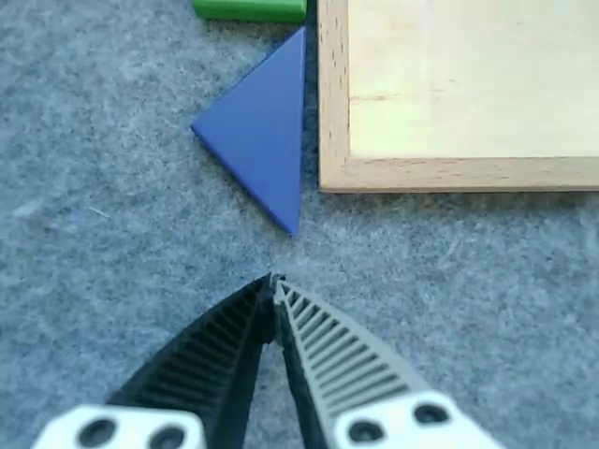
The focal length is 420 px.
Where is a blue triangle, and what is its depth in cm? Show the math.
Position in the image: (250, 128)
Endpoints: (192, 127), (301, 131)
Apparent size = sqrt((301 - 192)**2 + (131 - 127)**2) = 109 px
Physical size ~ 3.3 cm
Distance from the camera = focal length * physical size / apparent size = 420 * 3.3 / 109 = 12.7 cm
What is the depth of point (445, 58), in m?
0.137
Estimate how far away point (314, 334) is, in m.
0.099
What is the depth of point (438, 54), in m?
0.137
